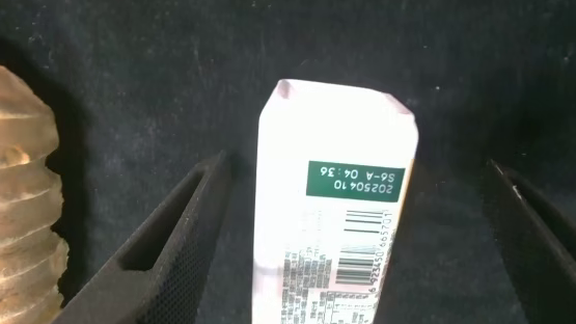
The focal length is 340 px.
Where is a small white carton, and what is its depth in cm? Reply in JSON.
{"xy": [333, 227], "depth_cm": 9.1}
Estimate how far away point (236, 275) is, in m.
0.14
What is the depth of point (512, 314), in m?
0.16
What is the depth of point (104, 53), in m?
0.10
